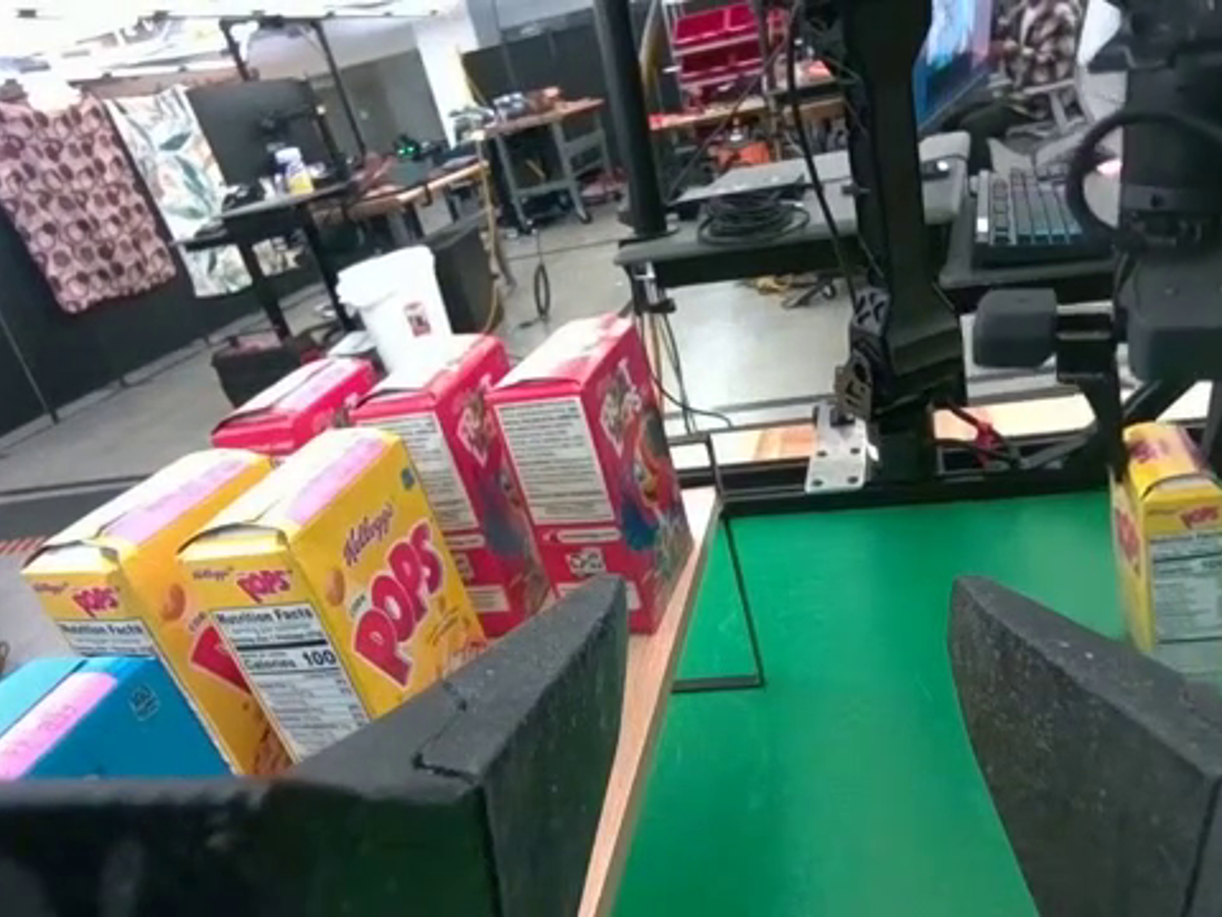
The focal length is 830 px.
Depth estimate for the red box @ (x=574, y=398), please. (in metres) -> 0.310 metres.
The yellow cereal box @ (x=1169, y=500) and the blue box @ (x=82, y=717): which is further from the camera? -> The yellow cereal box.
Next, the distance between the yellow cereal box @ (x=1169, y=500) and the blue box @ (x=82, y=717). (in metres) -> 0.420 metres.
